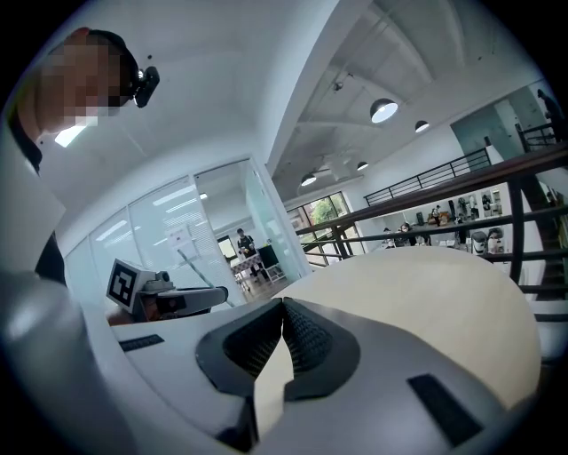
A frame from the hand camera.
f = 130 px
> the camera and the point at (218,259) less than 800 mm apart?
nope
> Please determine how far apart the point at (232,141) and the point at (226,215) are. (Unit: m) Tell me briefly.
The distance separating the point at (232,141) and the point at (226,215) is roughly 2.548 m.
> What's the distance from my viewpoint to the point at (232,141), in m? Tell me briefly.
In camera coordinates, the point at (232,141) has a depth of 1.762 m.
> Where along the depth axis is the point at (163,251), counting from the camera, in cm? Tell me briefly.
Measured from the camera, the point at (163,251) is 135.9 cm away.
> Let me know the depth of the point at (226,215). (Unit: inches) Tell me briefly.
From the viewpoint of this photo, the point at (226,215) is 154.5 in away.
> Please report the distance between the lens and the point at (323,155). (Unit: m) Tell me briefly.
In this image, the depth of the point at (323,155) is roughly 4.744 m.
